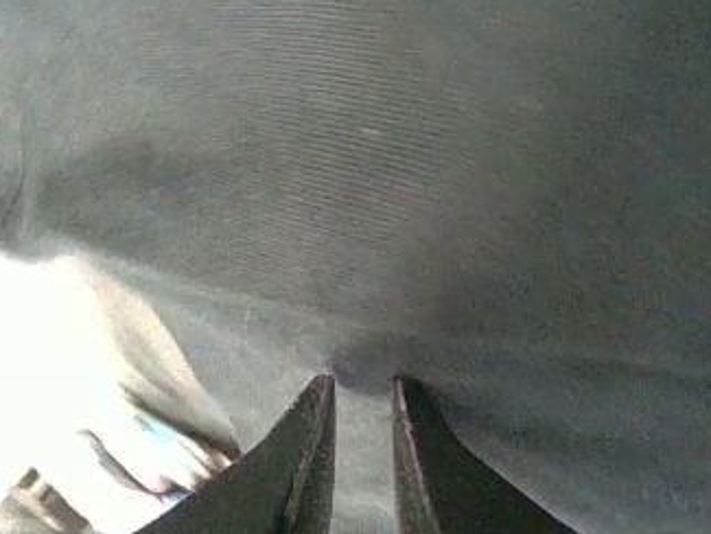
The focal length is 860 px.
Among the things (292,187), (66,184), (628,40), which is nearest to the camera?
(628,40)

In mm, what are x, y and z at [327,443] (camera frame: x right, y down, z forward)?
(-4, 26, 124)

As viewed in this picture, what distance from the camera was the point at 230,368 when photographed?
186 mm

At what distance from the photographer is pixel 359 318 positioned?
135mm

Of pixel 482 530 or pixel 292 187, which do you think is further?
pixel 292 187

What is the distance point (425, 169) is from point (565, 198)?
1.9 centimetres

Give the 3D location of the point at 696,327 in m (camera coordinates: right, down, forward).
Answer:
(0.037, 0.006, 0.091)

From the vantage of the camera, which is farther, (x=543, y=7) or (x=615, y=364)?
(x=615, y=364)

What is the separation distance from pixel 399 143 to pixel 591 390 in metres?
0.040

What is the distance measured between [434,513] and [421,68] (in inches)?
1.85

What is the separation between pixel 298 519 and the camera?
0.090 m

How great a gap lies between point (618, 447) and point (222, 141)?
72mm

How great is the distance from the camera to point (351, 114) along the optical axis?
0.348ft

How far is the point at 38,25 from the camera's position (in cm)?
14.6

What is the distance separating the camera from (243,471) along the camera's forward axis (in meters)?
0.100

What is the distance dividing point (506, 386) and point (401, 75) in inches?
1.91

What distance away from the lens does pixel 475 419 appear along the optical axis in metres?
0.134

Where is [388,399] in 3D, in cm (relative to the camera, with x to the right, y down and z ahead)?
(0.6, 2.3, 14.7)

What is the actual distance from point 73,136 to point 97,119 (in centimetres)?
1.1

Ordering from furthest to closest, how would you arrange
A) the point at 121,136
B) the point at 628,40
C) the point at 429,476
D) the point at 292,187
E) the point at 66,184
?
the point at 66,184
the point at 121,136
the point at 292,187
the point at 429,476
the point at 628,40

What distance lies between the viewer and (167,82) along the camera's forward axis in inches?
5.11

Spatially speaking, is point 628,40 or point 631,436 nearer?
point 628,40

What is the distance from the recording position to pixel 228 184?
136 mm
